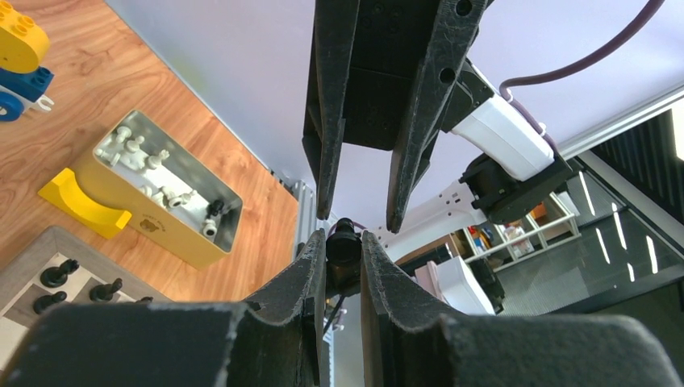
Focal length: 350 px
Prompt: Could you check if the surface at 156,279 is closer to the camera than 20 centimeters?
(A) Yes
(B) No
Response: (B) No

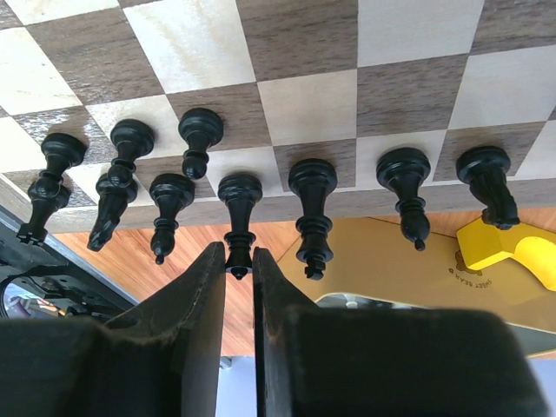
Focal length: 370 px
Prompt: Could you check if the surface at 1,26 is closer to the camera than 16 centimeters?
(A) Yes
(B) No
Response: (A) Yes

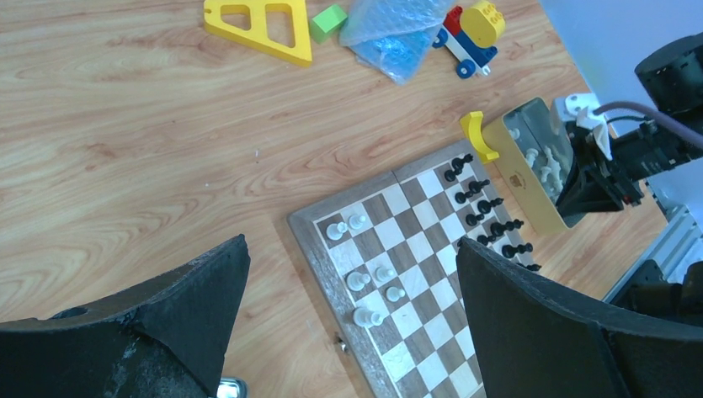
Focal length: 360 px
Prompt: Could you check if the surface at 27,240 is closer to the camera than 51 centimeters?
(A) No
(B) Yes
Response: (B) Yes

